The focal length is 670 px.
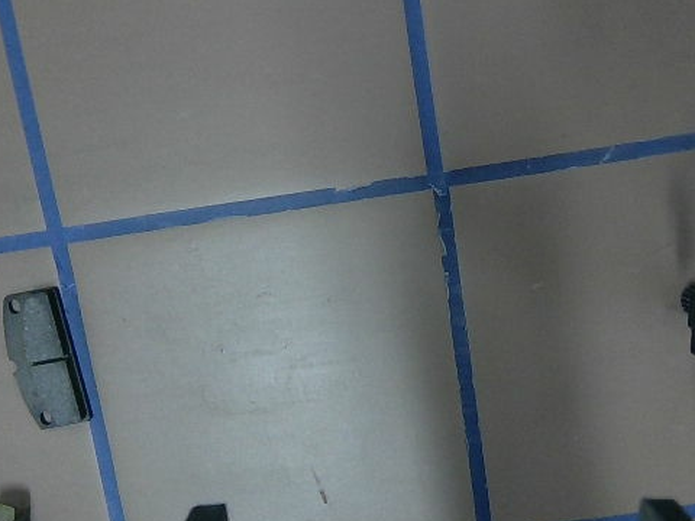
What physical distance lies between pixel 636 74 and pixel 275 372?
289 millimetres

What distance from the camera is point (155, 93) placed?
41.5 cm

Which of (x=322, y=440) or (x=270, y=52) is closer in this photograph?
(x=270, y=52)

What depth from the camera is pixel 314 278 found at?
425 mm

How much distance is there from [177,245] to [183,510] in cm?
17.8

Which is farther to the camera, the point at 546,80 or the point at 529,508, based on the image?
the point at 529,508

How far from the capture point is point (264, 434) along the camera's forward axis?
440 mm

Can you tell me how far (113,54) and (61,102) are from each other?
44mm

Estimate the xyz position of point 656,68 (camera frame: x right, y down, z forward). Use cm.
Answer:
(18.5, -11.5, 39.7)

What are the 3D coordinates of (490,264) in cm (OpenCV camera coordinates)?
(8.9, 0.2, 41.8)

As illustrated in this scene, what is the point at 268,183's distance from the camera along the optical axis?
418 millimetres

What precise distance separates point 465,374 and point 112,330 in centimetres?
22.8

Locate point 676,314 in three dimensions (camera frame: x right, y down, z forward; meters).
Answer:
(0.208, 0.034, 0.415)

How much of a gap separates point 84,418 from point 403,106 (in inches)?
11.12

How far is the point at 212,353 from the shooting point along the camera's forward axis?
0.435 metres

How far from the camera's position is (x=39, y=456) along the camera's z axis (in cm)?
45.0

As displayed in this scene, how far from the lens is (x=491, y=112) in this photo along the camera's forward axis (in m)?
0.405

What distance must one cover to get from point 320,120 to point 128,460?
255 millimetres

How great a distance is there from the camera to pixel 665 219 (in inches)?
16.06

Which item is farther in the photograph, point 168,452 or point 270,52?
point 168,452

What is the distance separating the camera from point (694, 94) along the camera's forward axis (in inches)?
15.64
